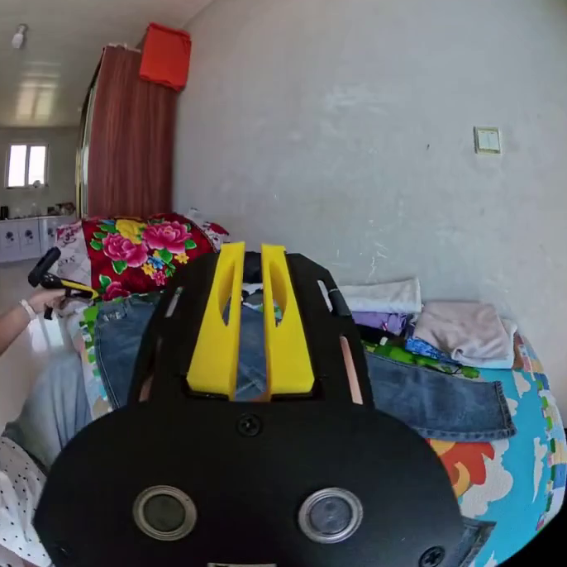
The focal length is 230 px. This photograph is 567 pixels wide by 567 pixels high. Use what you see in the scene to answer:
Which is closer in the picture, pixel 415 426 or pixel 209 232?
pixel 415 426

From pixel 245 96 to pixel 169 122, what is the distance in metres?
0.831

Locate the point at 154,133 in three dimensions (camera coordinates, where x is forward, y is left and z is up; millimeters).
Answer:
(1431, 1032, 1206)

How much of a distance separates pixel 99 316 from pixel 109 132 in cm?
144.3

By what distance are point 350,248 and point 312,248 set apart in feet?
0.649

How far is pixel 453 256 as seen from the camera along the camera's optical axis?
820mm

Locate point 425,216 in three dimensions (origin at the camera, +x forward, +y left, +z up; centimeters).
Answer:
(84.5, -59.2, 25.1)

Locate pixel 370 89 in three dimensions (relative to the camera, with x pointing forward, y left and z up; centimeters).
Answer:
(78.7, -43.8, 84.7)

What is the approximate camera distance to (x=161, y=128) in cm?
146.5

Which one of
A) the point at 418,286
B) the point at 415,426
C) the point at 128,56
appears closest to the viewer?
the point at 415,426

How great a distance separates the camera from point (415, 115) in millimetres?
731

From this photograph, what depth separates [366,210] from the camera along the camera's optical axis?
38.63 inches

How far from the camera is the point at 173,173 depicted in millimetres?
1711

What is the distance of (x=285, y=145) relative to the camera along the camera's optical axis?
1113mm

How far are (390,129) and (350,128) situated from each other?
193 mm

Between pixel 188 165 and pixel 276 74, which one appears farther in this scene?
pixel 188 165

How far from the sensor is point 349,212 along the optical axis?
103.1 cm

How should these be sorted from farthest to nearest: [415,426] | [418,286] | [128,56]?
1. [128,56]
2. [418,286]
3. [415,426]

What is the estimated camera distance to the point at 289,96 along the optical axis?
1.009m

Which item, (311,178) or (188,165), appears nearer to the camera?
(311,178)

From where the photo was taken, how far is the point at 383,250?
38.89 inches

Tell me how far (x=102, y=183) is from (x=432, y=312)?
80.87 inches

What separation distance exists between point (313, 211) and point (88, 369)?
3.713 ft
